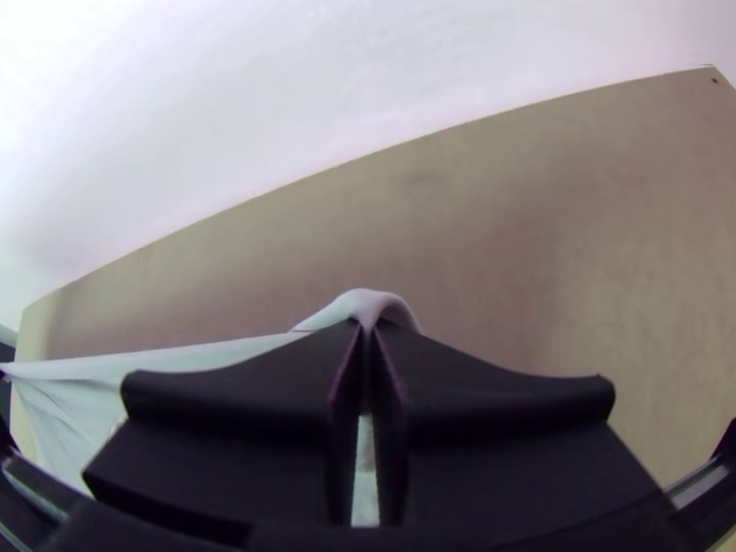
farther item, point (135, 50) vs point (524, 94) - Point (524, 94).
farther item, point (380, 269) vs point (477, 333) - Point (380, 269).
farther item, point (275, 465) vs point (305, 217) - Point (305, 217).
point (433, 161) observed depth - 232 mm.
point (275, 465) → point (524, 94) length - 289 mm.
